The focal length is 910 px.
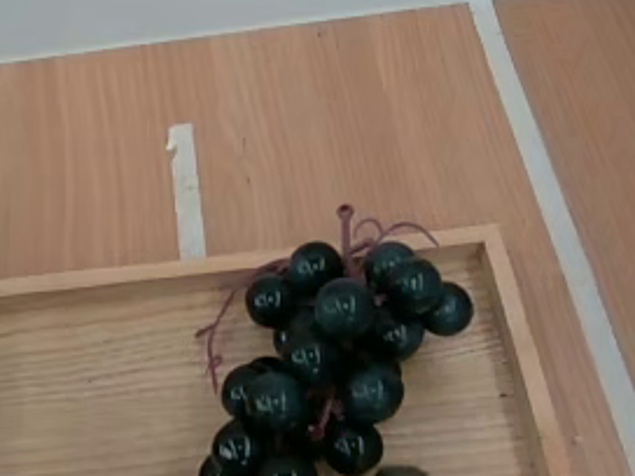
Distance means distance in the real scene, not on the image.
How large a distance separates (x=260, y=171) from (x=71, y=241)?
95 millimetres

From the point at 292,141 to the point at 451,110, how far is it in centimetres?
7.9

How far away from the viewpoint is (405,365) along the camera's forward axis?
14.63 inches

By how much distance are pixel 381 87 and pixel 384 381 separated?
0.634 feet

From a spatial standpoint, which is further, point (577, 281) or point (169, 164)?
point (169, 164)

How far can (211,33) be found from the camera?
47.9 centimetres

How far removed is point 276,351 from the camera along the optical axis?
0.361 m

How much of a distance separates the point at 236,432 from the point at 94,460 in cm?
7.3

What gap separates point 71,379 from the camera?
1.203ft

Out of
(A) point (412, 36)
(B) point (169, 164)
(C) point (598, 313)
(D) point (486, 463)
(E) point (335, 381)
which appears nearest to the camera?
(E) point (335, 381)

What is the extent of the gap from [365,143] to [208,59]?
96 millimetres

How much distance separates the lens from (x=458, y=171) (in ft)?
1.419

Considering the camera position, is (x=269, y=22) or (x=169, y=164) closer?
(x=169, y=164)

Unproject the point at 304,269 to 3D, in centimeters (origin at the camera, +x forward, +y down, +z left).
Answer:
(34.6, 1.2, 0.6)

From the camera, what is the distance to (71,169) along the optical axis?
433 millimetres

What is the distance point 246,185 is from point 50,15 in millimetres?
136

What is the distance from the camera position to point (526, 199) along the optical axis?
42.5cm

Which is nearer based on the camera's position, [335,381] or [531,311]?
[335,381]

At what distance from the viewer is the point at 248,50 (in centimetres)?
47.4

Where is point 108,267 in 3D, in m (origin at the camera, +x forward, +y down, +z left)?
(0.405, 0.013, 0.095)

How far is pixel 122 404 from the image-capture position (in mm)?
361

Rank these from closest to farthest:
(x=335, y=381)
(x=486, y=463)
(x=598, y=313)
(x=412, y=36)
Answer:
(x=335, y=381) < (x=486, y=463) < (x=598, y=313) < (x=412, y=36)

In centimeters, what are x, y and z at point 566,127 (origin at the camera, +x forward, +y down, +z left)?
(44.6, -5.2, -11.6)
